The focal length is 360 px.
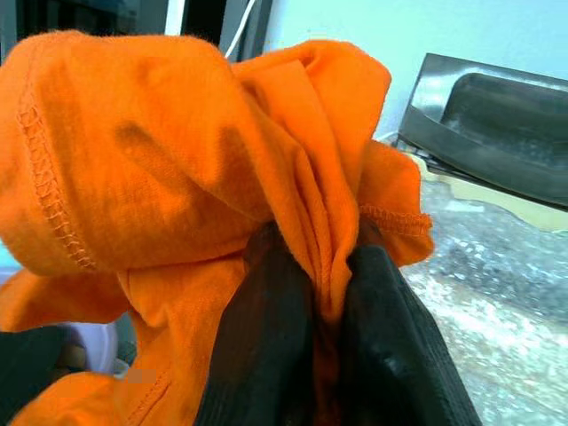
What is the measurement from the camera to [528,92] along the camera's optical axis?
580 millimetres

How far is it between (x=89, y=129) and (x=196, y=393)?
0.069 m

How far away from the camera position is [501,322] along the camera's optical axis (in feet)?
0.829

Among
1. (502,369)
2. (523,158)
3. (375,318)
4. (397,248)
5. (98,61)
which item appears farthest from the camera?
(523,158)

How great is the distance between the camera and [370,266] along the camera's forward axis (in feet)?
0.216

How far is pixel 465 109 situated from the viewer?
0.601m

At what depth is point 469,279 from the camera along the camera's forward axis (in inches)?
10.48

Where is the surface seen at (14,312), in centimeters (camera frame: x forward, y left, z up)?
(10.9, 8.2, -3.2)

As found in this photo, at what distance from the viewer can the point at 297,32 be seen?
823 mm

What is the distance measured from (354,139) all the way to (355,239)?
0.091 ft

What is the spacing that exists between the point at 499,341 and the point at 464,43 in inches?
25.50

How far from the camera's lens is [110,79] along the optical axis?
0.079 m

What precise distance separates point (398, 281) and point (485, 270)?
243mm

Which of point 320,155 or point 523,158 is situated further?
point 523,158

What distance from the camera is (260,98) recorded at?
0.089m

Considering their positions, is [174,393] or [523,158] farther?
[523,158]

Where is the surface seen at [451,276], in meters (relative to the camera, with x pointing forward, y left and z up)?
(0.271, -0.125, -0.053)

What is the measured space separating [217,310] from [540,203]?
646 mm

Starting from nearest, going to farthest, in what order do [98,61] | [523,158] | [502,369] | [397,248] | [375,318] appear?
1. [375,318]
2. [98,61]
3. [397,248]
4. [502,369]
5. [523,158]

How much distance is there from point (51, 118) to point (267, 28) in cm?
86.3

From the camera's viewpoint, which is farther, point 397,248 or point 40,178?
point 397,248

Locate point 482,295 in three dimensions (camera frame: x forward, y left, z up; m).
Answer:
(0.260, -0.143, -0.064)

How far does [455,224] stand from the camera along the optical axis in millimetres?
303
